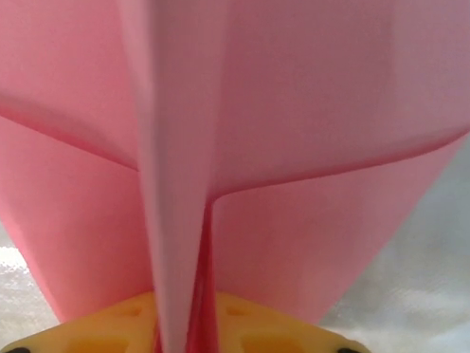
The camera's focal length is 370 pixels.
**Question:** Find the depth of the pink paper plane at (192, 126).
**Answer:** 3 inches.

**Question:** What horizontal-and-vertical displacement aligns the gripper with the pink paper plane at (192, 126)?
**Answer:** 0 inches right / 2 inches up.

